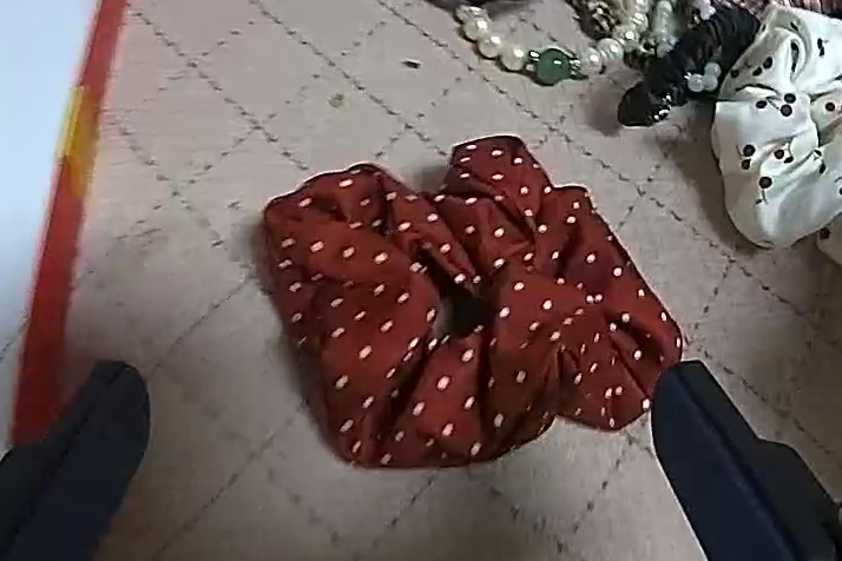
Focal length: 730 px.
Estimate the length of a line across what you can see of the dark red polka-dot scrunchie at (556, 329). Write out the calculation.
Physical span ≈ 8.1 cm
Opposite edges: (297, 343), (632, 262)
Span in pixels = √((632 − 297)² + (343 − 262)²) = 345 px
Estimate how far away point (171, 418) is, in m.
0.164
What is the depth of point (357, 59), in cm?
23.7
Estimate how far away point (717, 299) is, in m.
0.192
